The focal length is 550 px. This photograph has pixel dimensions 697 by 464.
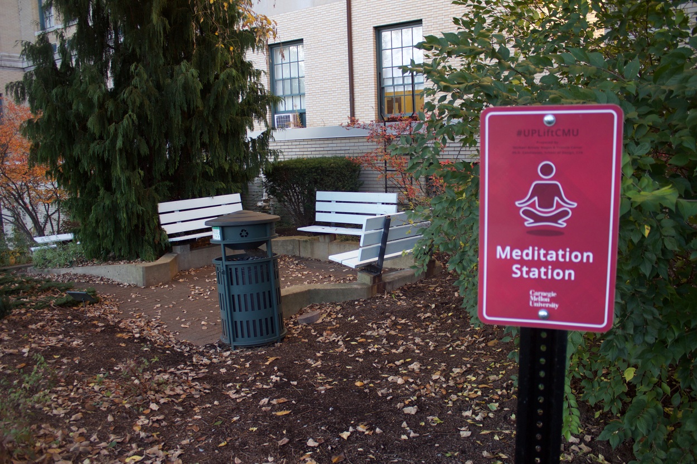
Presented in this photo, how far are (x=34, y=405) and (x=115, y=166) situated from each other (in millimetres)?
5505

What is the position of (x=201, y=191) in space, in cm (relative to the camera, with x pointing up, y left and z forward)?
(72, 266, 987)

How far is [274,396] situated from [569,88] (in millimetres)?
3253

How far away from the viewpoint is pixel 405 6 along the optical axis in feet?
40.6

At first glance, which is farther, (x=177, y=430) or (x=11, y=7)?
(x=11, y=7)

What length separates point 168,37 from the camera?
9320 mm

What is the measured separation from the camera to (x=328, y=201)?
10172mm

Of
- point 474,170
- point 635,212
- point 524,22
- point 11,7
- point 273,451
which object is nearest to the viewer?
point 635,212

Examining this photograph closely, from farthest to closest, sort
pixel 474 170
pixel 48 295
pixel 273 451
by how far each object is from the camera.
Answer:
pixel 48 295, pixel 273 451, pixel 474 170

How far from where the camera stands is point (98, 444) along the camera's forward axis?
3549mm

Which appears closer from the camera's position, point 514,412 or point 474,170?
point 474,170

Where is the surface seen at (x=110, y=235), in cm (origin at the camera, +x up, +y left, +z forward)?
(-6, 392, 900)

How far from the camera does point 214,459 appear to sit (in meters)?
3.55

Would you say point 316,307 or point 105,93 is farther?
point 105,93

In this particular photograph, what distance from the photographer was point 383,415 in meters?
4.05

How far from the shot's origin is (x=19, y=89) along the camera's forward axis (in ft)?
29.7

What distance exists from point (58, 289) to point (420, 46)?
5947mm

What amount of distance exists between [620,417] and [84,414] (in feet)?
12.1

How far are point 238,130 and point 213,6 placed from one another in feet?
6.86

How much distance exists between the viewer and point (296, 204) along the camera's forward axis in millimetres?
10797

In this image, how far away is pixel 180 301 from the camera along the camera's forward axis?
7645 mm

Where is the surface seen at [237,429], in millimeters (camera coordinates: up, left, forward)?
(-1425, 803, 3947)

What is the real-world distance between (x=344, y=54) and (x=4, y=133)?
27.6ft
